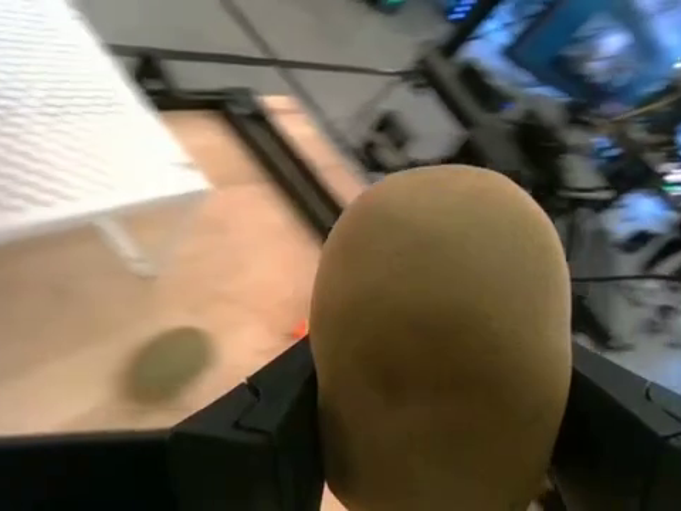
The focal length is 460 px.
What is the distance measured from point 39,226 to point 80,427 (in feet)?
0.54

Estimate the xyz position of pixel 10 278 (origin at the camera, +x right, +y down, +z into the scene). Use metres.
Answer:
(-0.265, 0.019, 0.398)

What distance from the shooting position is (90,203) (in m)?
0.32

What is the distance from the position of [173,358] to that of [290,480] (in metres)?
0.40

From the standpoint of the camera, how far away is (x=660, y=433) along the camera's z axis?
5.5 cm

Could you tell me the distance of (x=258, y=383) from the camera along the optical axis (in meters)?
0.08

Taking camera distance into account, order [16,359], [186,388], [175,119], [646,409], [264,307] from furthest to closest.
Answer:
[175,119], [264,307], [186,388], [16,359], [646,409]

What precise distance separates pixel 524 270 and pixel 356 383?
3.3cm

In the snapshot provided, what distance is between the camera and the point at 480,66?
99.9 cm

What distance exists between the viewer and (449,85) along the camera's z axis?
1.01m

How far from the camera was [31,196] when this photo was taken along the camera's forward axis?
296 millimetres

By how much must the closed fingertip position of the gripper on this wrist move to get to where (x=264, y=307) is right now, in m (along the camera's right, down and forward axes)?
(-0.105, 0.038, 0.418)

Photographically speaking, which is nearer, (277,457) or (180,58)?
(277,457)

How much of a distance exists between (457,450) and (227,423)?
1.46 inches

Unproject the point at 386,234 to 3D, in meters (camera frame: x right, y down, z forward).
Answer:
(0.008, -0.003, 0.074)

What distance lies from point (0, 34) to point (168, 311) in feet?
0.81

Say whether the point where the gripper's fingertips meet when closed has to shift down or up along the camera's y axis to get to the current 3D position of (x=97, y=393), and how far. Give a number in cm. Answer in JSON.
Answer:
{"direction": "down", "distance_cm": 8.9}

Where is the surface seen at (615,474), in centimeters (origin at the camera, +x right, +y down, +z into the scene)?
(4.2, 3.3, 6.5)

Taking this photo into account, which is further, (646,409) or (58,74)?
(58,74)

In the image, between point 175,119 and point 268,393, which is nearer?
point 268,393

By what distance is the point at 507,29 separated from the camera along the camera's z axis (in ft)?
2.99

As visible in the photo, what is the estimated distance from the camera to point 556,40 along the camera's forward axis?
2.826ft

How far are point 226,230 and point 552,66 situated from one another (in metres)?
0.77

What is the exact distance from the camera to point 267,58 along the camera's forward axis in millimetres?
2659

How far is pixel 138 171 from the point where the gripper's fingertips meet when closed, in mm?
311

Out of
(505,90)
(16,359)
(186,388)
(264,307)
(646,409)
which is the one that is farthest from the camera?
(505,90)

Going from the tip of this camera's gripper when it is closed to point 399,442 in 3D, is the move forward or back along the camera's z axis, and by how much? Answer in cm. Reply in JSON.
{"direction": "back", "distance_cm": 3.2}
